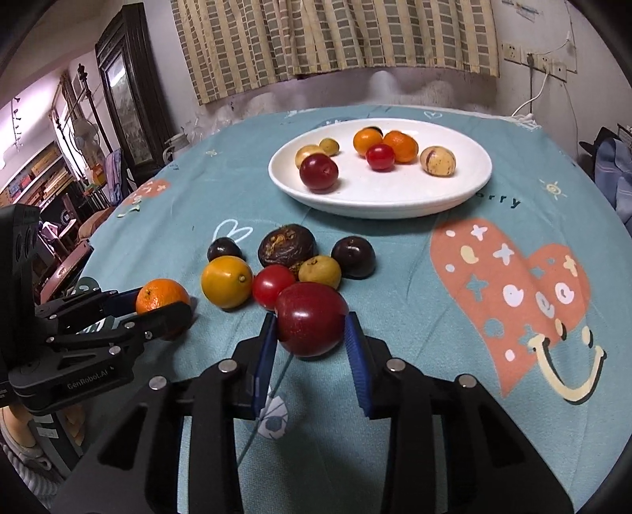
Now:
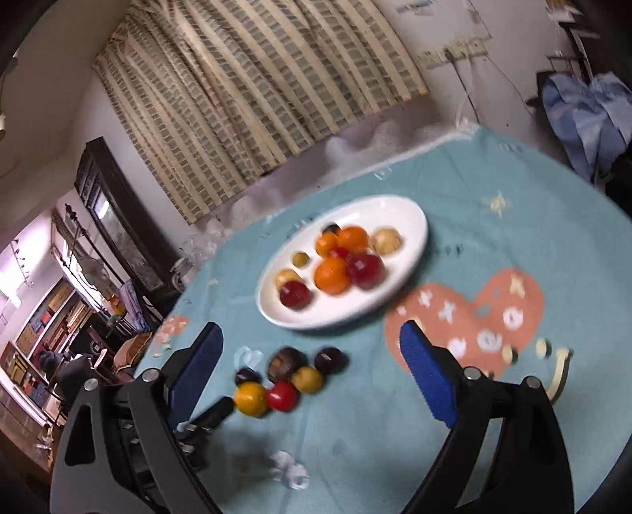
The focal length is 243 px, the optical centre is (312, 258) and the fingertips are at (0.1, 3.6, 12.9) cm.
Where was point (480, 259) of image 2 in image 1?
[536, 223]
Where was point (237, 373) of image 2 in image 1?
[215, 245]
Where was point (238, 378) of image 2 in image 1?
[215, 251]
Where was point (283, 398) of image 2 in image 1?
[277, 288]
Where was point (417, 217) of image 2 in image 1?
[481, 155]
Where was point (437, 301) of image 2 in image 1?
[491, 240]
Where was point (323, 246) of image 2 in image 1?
[363, 139]
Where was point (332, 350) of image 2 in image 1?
[362, 242]
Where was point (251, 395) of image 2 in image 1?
[229, 272]
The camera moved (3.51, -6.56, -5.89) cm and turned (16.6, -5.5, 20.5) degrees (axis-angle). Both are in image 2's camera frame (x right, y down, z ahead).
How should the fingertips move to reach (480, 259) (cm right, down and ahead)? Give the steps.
In image 1: (536, 223)
Lens distortion: too large to triangulate
Depth ≈ 20.6 cm
Right of the camera ≈ 17.1 cm
Down from the camera ≈ 0.1 cm
Offset = (right, down, depth) - fingertips = (17.1, 0.1, 20.6) - (0.1, 3.6, 12.9) = (17.0, -3.5, 7.7) cm
Between the fingers? no
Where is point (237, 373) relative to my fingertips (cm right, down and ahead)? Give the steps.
In image 1: (215, 245)
Lens distortion: too large to triangulate
Depth ≈ 25.2 cm
Right of the camera ≈ -8.8 cm
Down from the camera ≈ 13.5 cm
Offset = (right, down, depth) - fingertips = (-8.8, 13.5, 25.2) - (0.1, 3.6, 12.9) = (-8.9, 9.9, 12.3) cm
Between the fingers? no
